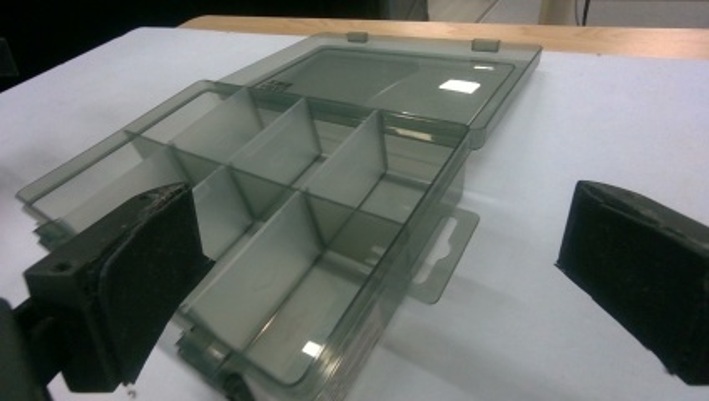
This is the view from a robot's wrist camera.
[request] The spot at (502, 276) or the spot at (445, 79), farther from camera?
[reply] The spot at (445, 79)
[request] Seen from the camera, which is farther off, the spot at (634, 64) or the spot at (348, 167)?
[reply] The spot at (634, 64)
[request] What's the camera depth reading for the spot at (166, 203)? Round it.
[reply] Approximately 7 cm
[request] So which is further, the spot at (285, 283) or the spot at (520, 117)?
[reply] The spot at (520, 117)
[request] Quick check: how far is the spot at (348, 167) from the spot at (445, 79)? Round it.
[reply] Approximately 15 cm
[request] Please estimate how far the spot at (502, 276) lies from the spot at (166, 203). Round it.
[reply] Approximately 13 cm
